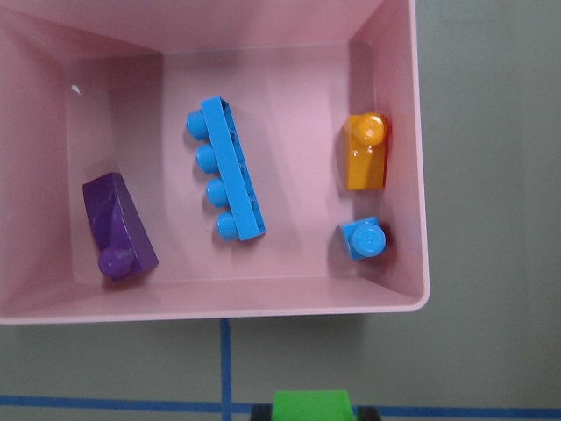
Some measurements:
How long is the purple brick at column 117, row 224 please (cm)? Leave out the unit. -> 9.7
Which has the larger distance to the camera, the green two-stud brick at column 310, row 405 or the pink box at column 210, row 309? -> pink box
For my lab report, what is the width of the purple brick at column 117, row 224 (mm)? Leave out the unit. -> 45
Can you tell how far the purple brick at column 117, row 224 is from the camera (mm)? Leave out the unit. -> 361
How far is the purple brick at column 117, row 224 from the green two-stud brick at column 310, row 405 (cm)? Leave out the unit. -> 26.5
